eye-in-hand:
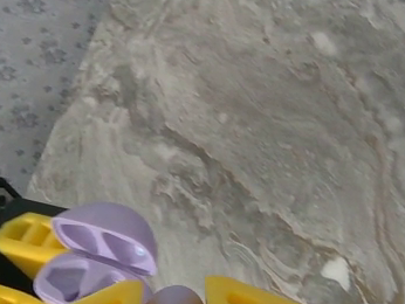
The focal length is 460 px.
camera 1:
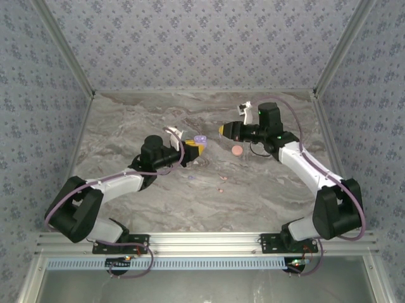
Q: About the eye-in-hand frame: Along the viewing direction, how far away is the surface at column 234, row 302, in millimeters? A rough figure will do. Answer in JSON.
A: {"answer_mm": 83}
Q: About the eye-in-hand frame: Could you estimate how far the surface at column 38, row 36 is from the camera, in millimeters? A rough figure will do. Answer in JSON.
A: {"answer_mm": 708}
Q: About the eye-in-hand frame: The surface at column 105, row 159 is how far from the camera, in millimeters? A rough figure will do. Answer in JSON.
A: {"answer_mm": 564}
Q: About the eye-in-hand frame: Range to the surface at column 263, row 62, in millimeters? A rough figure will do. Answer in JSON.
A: {"answer_mm": 419}
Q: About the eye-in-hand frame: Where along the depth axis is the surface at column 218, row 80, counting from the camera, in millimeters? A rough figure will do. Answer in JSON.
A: {"answer_mm": 456}
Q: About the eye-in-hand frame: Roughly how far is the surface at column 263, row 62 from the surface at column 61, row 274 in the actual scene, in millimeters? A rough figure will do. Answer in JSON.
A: {"answer_mm": 299}
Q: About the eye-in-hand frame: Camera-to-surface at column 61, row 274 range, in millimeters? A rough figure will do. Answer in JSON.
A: {"answer_mm": 171}
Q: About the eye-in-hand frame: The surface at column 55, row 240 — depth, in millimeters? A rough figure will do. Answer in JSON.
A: {"answer_mm": 188}
